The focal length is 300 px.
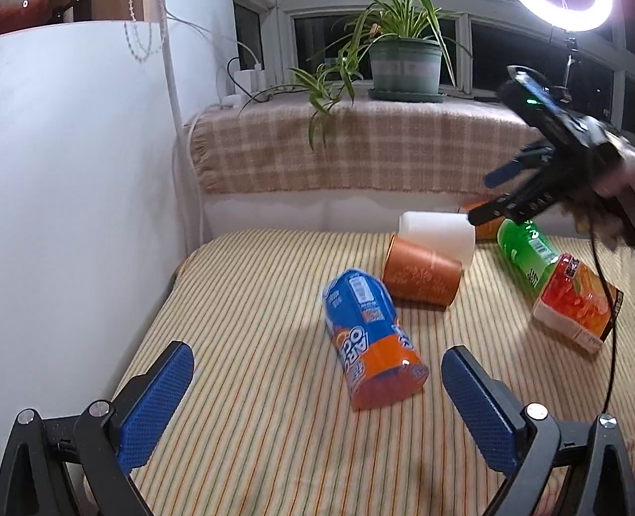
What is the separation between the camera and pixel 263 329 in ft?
1.032

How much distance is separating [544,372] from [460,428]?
0.116 meters

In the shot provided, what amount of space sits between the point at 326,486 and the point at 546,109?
1.083ft

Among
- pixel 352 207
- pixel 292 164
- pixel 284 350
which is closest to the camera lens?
pixel 284 350

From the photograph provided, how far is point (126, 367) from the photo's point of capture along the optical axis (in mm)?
329

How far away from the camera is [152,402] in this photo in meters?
0.073

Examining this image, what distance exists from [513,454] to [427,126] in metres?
0.420

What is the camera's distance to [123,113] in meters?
0.305

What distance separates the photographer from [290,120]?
0.406 meters

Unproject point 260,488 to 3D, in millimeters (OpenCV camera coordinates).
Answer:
(-42, 172, 173)

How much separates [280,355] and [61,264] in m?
0.258

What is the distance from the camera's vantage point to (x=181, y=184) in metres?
0.460

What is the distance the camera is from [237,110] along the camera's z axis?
45.4 cm

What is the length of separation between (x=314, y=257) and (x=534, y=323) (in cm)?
30.2

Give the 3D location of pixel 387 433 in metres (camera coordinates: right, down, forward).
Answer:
(0.056, 0.141, 0.208)

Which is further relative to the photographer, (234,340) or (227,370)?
(234,340)

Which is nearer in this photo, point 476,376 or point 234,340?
point 476,376

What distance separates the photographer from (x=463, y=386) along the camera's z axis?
0.282ft

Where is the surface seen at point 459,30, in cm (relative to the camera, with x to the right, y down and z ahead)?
(52.9, -84.9, 78.5)

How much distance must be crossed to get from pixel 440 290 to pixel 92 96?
1.499 feet

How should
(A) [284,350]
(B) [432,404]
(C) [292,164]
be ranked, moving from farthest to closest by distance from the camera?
1. (C) [292,164]
2. (A) [284,350]
3. (B) [432,404]

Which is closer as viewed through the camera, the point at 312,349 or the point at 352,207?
the point at 312,349

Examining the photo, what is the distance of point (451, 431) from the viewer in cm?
19.9
